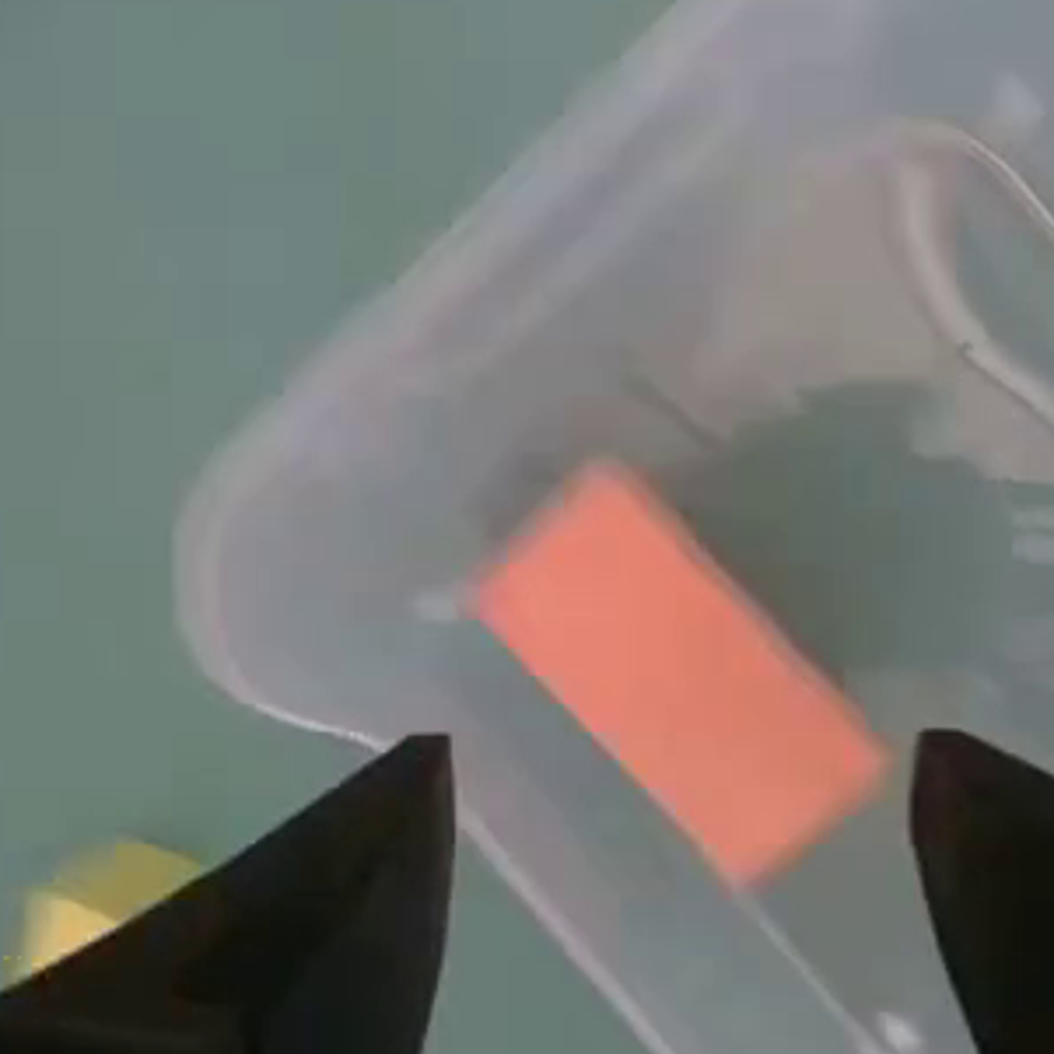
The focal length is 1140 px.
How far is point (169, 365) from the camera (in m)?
0.234
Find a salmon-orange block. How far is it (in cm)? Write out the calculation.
Location: (677, 667)
Edges: (536, 524), (826, 829)
Size in pixels = sqrt((826 - 536)**2 + (829 - 524)**2) = 421 px
True size ~ 6.5 cm
Distance = focal length * true size / size in pixels = 1140 * 6.5 / 421 = 17.6 cm
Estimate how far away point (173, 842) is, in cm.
25.2
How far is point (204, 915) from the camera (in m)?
0.069
